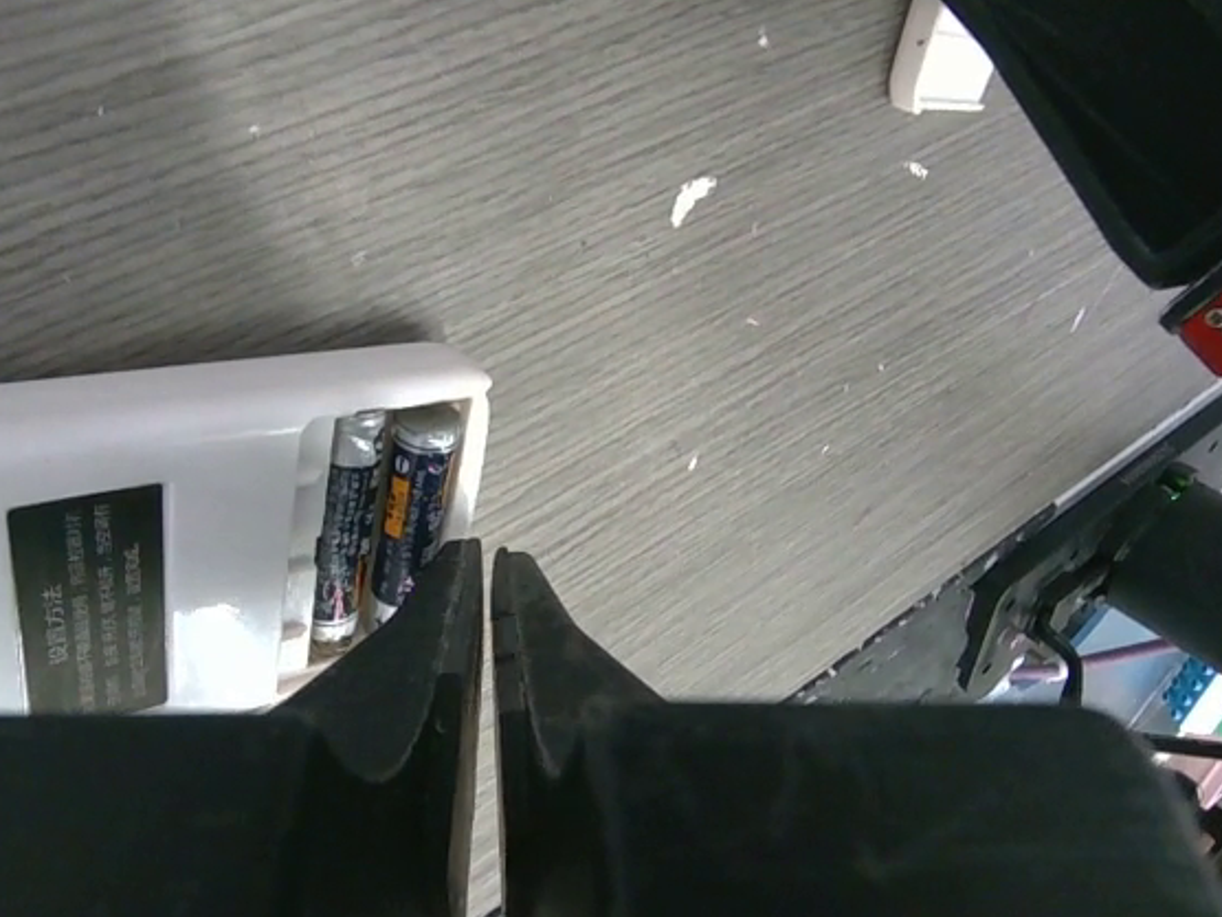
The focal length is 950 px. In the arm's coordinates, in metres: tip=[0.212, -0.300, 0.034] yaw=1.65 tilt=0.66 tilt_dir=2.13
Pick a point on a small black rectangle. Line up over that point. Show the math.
Small black rectangle: at (82, 539)
Going straight down, the gripper lands at: (413, 498)
Error right in the picture ≈ -0.054 m
Error up in the picture ≈ 0.027 m, ignoring height (the point only appears below the landing spot because of the viewpoint)
Picture right, in the arm's axes = (cos(yaw), sin(yaw)) = (cos(1.65), sin(1.65)) = (-0.079, 0.997)
Picture up, in the arm's axes = (-sin(yaw), cos(yaw)) = (-0.997, -0.079)
Move = error right × picture right + error up × picture up = -0.054 × (-0.079, 0.997) + 0.027 × (-0.997, -0.079) = (-0.023, -0.056) m
New position = tip + move = (0.212, -0.300) + (-0.023, -0.056) = (0.189, -0.356) m
Length of the move = √((-0.023)² + (-0.056)²) = 0.061 m
Lined up before moving (within 0.02 m)? 0.061 ≥ 0.02, so no
